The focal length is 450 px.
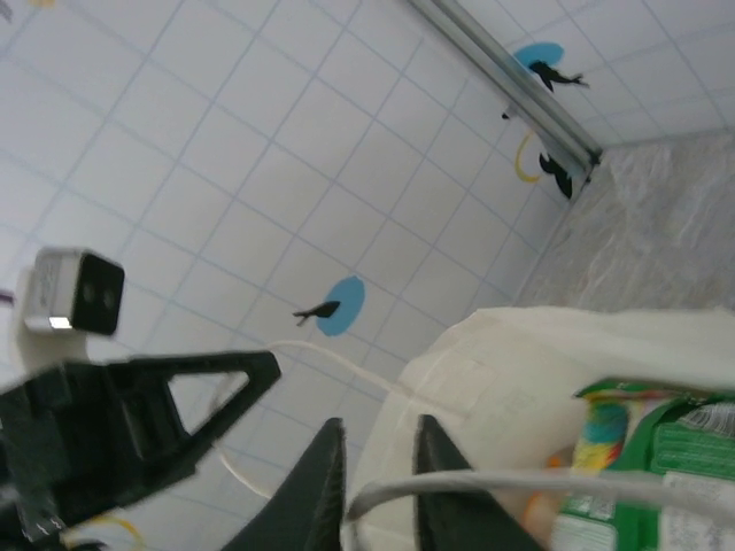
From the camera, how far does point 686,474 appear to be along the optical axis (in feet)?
0.591

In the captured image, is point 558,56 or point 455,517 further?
point 558,56

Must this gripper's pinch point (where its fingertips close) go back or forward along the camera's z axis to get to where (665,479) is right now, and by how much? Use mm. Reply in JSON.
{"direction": "forward", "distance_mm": 91}

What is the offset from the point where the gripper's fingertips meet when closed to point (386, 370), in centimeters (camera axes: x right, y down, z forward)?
(1.8, 9.5, 52.6)

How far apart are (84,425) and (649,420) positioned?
10.12 inches

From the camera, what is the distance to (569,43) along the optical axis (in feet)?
1.659

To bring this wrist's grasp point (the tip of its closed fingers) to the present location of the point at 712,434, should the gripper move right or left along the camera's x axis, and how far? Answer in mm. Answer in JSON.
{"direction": "right", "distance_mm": 138}

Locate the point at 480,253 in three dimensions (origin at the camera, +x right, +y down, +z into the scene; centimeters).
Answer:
(15.6, -3.3, 64.5)

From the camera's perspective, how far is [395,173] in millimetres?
581

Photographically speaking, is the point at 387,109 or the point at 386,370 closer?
the point at 387,109

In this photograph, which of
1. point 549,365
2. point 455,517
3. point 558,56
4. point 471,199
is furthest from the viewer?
point 471,199

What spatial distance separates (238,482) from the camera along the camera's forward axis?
572 millimetres

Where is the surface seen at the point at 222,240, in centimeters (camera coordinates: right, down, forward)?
(-17.3, -4.1, 52.0)

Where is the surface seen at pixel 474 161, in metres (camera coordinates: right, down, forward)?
(0.142, -0.158, 0.619)

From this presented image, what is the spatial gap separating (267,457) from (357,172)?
0.383 m

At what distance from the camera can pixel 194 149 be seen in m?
0.494

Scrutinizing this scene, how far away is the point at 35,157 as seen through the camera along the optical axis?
443 millimetres

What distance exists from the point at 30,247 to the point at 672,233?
2.171ft

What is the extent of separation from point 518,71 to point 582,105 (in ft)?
0.316

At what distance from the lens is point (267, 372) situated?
0.230 meters

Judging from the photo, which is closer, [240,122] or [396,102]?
[240,122]

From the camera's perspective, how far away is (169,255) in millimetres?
502

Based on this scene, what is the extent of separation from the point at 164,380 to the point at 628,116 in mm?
600

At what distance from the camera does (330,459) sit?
0.237 feet

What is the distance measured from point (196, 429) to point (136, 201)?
0.351 metres

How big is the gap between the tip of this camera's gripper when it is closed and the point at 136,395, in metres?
0.161

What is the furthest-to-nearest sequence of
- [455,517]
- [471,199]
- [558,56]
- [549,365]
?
[471,199] > [558,56] > [549,365] > [455,517]
